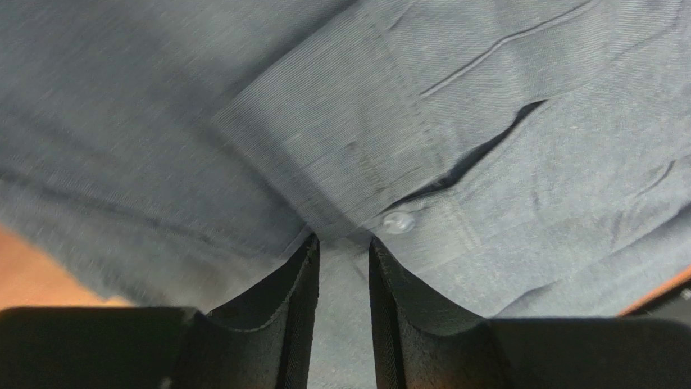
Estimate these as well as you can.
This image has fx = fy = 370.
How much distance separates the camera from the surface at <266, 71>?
That's 10.6cm.
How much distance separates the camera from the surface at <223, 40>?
That's 9.9cm.
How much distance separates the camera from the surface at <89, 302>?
That's 13.4cm.
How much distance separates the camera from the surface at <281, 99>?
That's 11.0cm.
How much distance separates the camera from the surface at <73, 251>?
That's 12.0cm.
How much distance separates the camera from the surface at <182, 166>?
That's 11.6cm.
